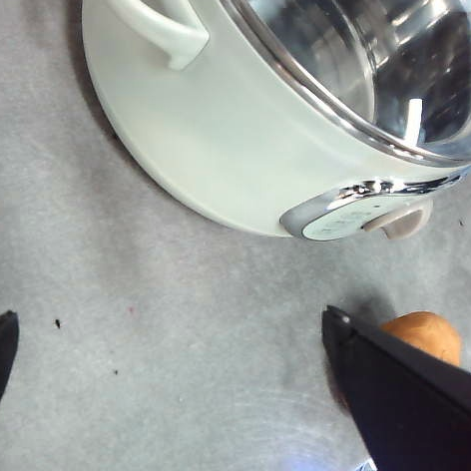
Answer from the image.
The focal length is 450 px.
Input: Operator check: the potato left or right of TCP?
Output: right
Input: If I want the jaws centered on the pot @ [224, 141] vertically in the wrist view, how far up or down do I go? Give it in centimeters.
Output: 3.7 up
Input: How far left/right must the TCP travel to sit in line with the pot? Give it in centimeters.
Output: 2.5 to the right
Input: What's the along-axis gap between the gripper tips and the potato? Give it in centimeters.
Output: 15.3
